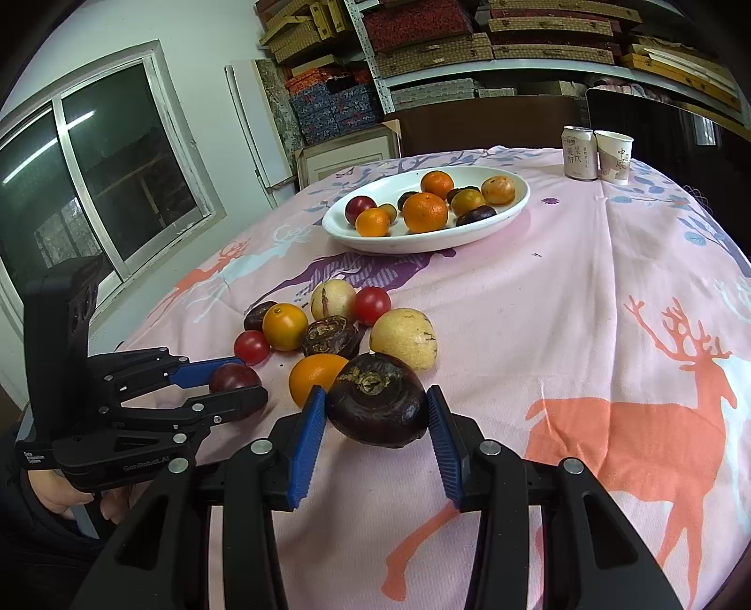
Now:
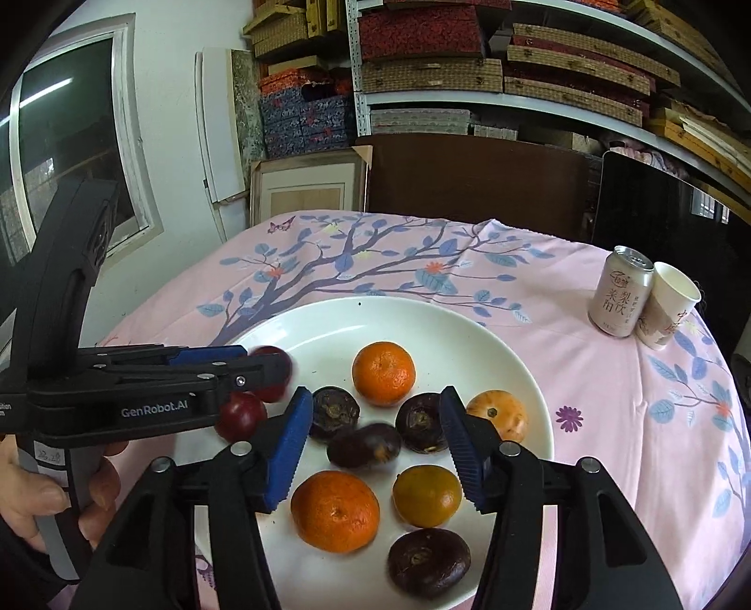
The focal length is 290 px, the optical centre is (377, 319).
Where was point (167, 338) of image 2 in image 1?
[285, 224]
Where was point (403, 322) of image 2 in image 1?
hidden
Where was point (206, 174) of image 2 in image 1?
[256, 165]
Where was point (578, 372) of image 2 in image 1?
[554, 189]
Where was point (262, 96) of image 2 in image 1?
[291, 95]
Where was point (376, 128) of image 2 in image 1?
[398, 105]
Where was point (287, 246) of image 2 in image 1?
[356, 179]
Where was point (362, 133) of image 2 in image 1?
[388, 111]
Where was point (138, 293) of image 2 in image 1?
hidden
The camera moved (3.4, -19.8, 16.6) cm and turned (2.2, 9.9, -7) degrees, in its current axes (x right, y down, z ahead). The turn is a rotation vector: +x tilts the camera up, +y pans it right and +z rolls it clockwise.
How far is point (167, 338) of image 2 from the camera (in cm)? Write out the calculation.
Match in image 1: (285, 224)
Lens distortion: too large to triangulate
Depth ≈ 28.7 cm
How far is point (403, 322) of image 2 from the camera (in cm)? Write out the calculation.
Match in image 1: hidden, so can't triangulate
Depth ≈ 25.7 cm
